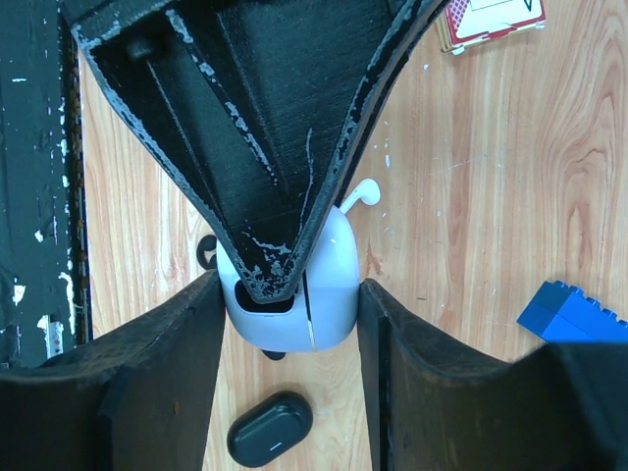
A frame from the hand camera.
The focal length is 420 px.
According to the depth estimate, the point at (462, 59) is 0.296 m from the camera.
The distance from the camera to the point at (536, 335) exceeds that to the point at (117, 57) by 0.241 m.
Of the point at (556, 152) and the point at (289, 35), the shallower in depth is the point at (289, 35).
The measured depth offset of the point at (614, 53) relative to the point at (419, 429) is 0.242 m.
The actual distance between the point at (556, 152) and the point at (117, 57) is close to 0.314 m.
